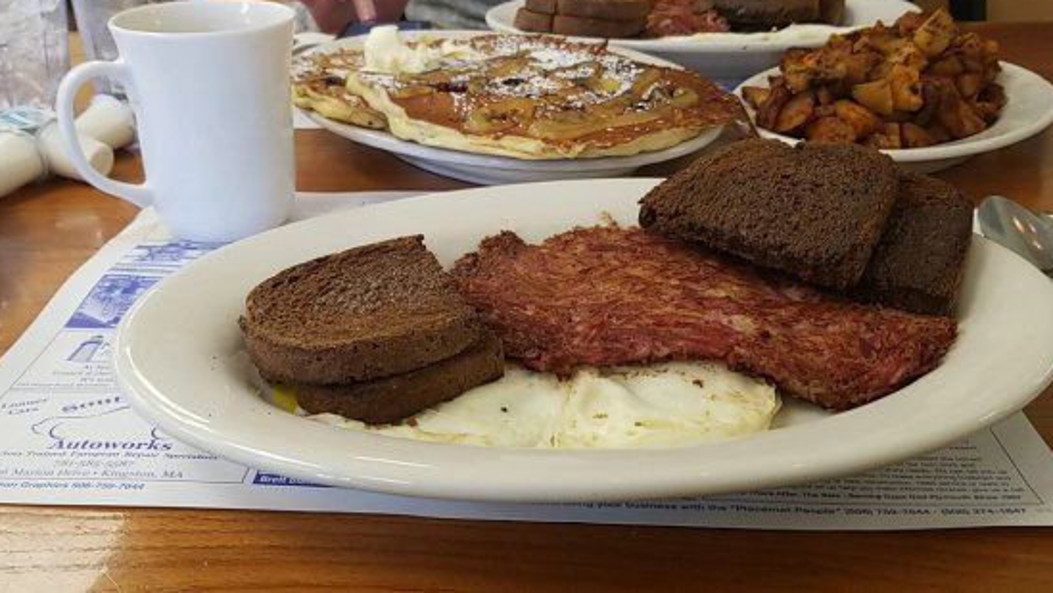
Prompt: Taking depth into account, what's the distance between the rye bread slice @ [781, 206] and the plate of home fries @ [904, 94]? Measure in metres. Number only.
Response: 0.197

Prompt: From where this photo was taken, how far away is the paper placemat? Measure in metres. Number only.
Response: 0.423

